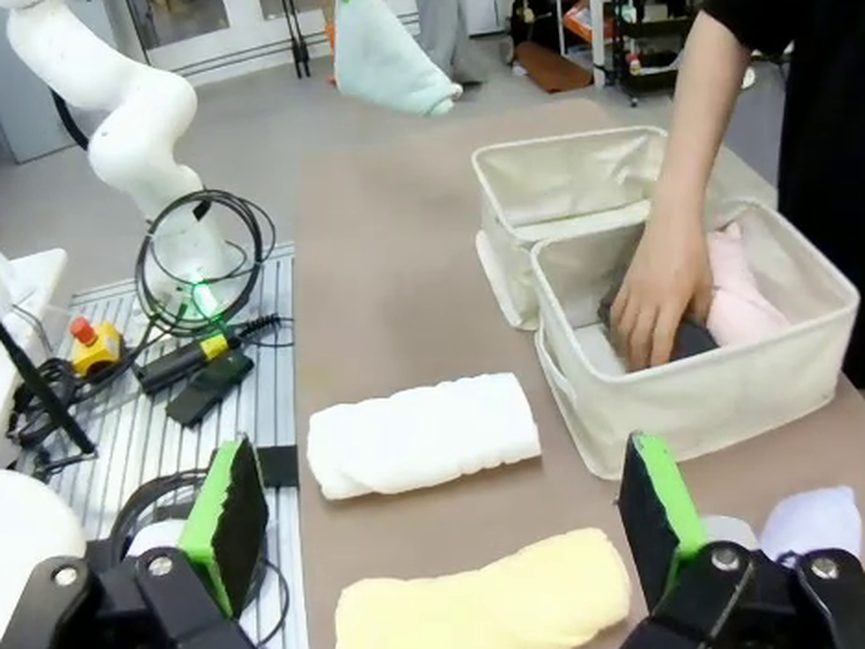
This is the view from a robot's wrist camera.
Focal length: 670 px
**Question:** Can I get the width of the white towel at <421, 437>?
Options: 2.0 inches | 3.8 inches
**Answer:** 3.8 inches

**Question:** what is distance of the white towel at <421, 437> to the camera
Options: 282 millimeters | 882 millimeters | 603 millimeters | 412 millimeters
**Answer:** 603 millimeters

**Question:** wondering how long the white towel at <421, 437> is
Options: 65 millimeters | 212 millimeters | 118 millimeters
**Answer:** 212 millimeters

